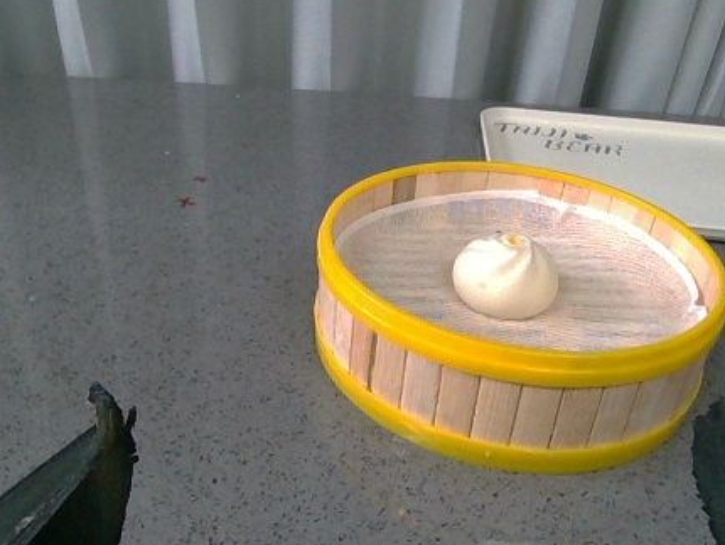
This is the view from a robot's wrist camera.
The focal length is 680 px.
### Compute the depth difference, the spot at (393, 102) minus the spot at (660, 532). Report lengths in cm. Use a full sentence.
The spot at (393, 102) is more remote from the camera than the spot at (660, 532) by 52.2 cm.

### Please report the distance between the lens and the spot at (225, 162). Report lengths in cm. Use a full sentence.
In this image, the depth of the spot at (225, 162) is roughly 61.1 cm.

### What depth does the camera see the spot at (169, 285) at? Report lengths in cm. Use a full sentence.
From the viewpoint of this photo, the spot at (169, 285) is 42.7 cm away.

